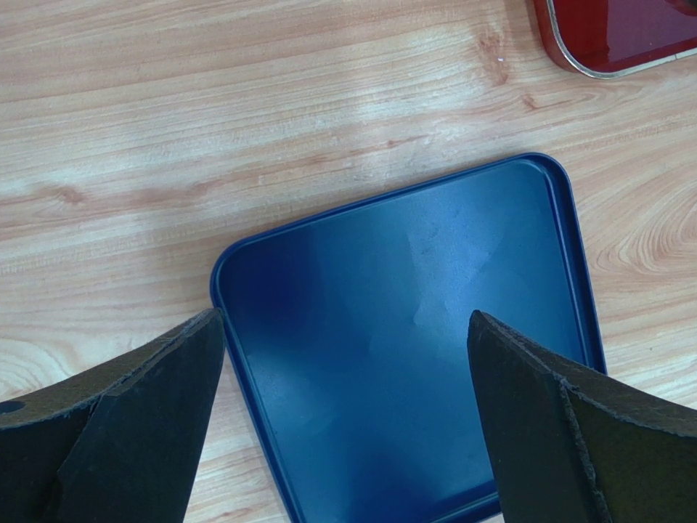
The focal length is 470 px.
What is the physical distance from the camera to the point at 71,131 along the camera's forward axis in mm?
204

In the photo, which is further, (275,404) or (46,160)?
(275,404)

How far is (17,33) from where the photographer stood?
0.196m

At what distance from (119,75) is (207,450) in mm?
181

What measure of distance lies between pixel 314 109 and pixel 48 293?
14.8 centimetres

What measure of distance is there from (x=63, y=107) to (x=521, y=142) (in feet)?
0.711

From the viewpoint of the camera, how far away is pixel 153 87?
0.683 ft

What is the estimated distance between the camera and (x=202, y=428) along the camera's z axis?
0.125 meters

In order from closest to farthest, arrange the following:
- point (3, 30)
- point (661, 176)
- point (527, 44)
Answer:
point (3, 30), point (527, 44), point (661, 176)

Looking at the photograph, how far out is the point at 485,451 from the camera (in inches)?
10.38

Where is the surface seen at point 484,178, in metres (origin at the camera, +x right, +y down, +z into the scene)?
(0.070, -0.042, 0.241)

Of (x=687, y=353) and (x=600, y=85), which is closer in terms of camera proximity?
(x=600, y=85)

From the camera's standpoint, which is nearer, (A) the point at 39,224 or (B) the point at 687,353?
(A) the point at 39,224

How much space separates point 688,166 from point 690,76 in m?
0.049

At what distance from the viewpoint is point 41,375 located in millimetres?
215

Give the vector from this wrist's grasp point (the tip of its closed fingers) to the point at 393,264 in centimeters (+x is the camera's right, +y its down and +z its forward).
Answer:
(2.4, -1.9, 9.0)

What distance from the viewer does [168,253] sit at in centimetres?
21.8

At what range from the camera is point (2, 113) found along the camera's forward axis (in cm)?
19.8

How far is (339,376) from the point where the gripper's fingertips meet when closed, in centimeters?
10.0

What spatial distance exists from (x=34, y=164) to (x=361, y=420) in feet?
0.641

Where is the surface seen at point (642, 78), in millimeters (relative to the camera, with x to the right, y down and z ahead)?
(158, -98, 252)

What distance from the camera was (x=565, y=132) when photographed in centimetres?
24.8

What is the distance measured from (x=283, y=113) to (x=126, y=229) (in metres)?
0.089

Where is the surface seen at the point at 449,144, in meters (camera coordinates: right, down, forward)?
(0.051, -0.058, 0.237)

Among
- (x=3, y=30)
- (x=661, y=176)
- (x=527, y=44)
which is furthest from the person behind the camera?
(x=661, y=176)

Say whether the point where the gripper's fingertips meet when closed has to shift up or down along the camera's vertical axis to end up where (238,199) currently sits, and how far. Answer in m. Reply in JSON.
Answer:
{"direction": "up", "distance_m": 0.049}

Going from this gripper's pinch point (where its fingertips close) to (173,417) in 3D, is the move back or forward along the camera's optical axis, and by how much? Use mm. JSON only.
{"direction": "back", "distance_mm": 44}
